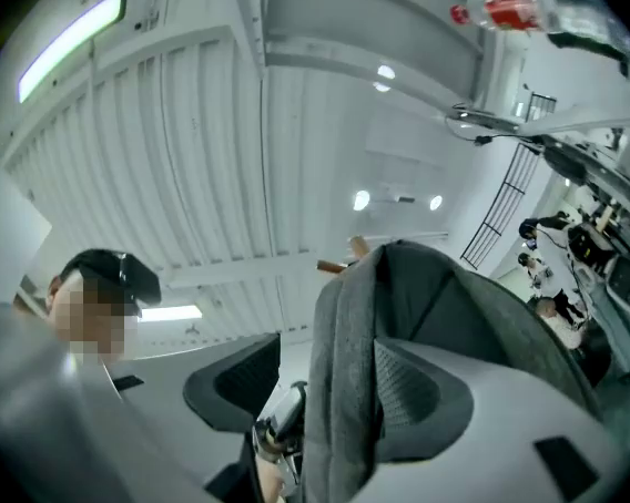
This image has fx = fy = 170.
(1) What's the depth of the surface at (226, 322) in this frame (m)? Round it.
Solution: 2.48 m
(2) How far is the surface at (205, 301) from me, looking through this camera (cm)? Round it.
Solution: 207 cm
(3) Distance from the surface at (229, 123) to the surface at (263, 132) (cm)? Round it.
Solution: 27 cm
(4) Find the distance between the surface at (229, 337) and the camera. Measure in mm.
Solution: 2775 mm
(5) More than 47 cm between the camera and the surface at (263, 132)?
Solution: yes
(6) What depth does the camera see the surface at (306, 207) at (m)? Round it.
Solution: 1.60 m
